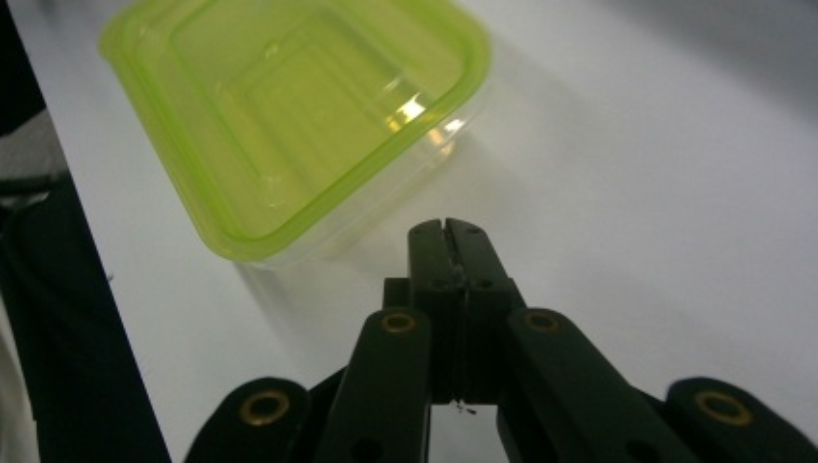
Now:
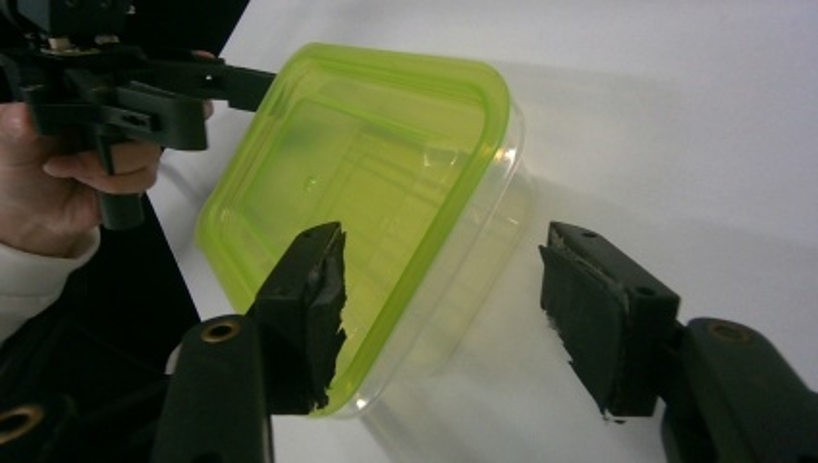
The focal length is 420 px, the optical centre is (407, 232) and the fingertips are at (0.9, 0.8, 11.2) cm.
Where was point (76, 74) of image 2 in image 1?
out of view
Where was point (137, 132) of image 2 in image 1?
out of view
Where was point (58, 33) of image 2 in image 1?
out of view
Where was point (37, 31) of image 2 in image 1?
out of view
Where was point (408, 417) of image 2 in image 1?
[291, 287]
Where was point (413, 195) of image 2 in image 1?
[364, 112]
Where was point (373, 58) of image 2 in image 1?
out of view
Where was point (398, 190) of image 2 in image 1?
[350, 100]
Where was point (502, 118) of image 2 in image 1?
[475, 81]
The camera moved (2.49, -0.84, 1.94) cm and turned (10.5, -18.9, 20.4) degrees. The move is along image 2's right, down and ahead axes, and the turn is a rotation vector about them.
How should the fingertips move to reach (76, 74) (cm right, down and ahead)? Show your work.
Match in image 1: out of view, so can't triangulate
Estimated depth ≈ 19.9 cm
Right of the camera ≈ -15.9 cm
Down from the camera ≈ -7.6 cm
Offset = (right, down, depth) − fingertips = (-15.9, -7.6, 19.9) − (0.9, 0.8, 11.2) = (-16.8, -8.4, 8.7) cm
If I closed now, would that point be between the fingertips? no
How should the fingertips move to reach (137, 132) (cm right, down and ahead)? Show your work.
Match in image 1: out of view, so can't triangulate
Estimated depth ≈ 18.7 cm
Right of the camera = (x − centre x) × depth / focal length = (137 − 407) × 18.7 / 420 = -12.0 cm
Down from the camera = (y − centre y) × depth / focal length = (132 − 232) × 18.7 / 420 = -4.5 cm
Offset = (right, down, depth) − fingertips = (-12.0, -4.5, 18.7) − (0.9, 0.8, 11.2) = (-12.9, -5.3, 7.5) cm
If I closed now, would that point be between the fingertips? no
